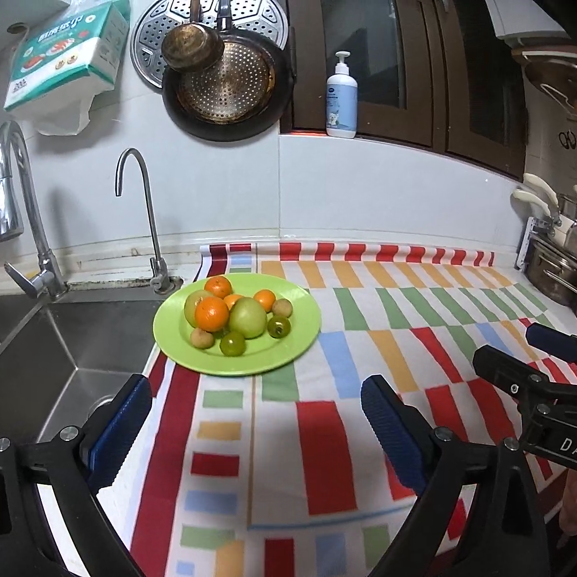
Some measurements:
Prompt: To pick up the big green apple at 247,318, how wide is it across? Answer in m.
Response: 0.048

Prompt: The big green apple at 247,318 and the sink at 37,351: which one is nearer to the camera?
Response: big green apple

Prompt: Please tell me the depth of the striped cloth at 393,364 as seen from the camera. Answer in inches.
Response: 11.5

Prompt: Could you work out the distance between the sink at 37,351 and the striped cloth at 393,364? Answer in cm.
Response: 64.6

